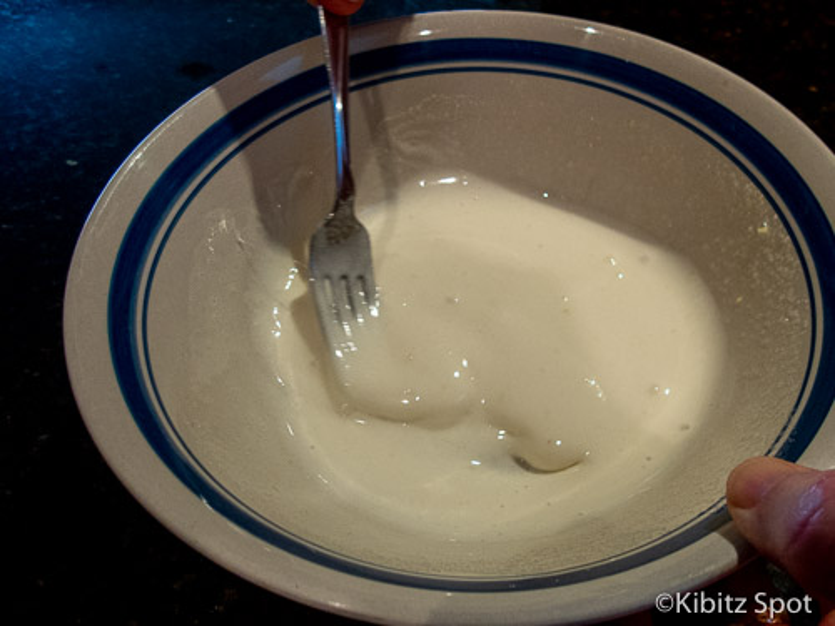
<question>what is distance between the white batter at pixel (503, 363) and the fork handle at pixel (338, 94)
Answer in a sentence.</question>
<answer>The white batter at pixel (503, 363) and the fork handle at pixel (338, 94) sit about 110 mm from each other.</answer>
<question>What distance separates the white batter at pixel (503, 363) from the camera? Answer in a sentence.</question>
<answer>From where the picture was taken, the white batter at pixel (503, 363) is about 392 mm away.</answer>
<question>Quick one: pixel (47, 25) nearer the lens than the fork handle at pixel (338, 94)? True or false?</question>
<answer>False</answer>
<question>Distance from pixel (404, 318) to the fork at pixel (343, 227)? Answer in a sentence.</question>
<answer>The distance separating the fork at pixel (343, 227) and pixel (404, 318) is roughly 40 mm.</answer>
<question>Guess how far the fork at pixel (343, 227) is from the lens. Answer in a sentence.</question>
<answer>The fork at pixel (343, 227) has a depth from the camera of 413 mm.</answer>
<question>What is the distance between the camera and pixel (428, 134)? Answer in a sentence.</question>
<answer>Measured from the camera, pixel (428, 134) is 443 mm away.</answer>
<question>Please tell me the depth of pixel (404, 318) as seen from the camera. Answer in a sentence.</question>
<answer>From the lens, pixel (404, 318) is about 407 mm away.</answer>
